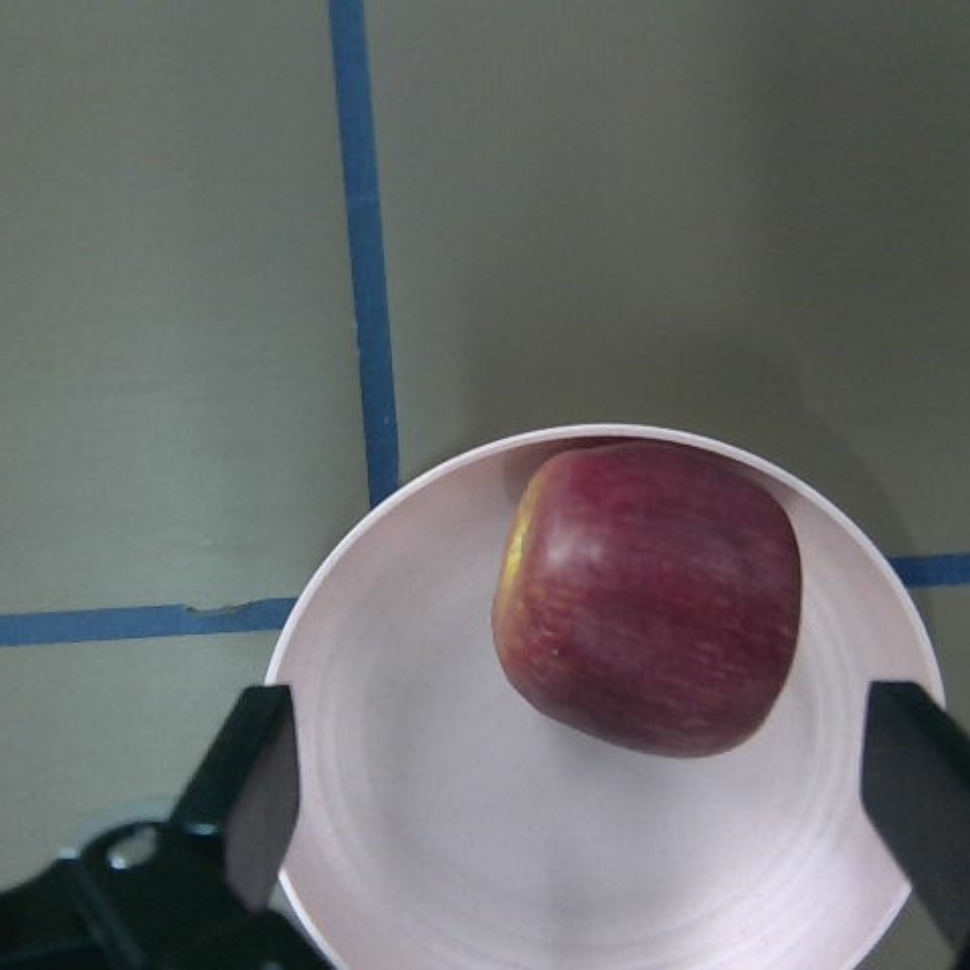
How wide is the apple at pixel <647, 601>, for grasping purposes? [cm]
7.0 centimetres

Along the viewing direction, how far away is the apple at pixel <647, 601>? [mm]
208 millimetres

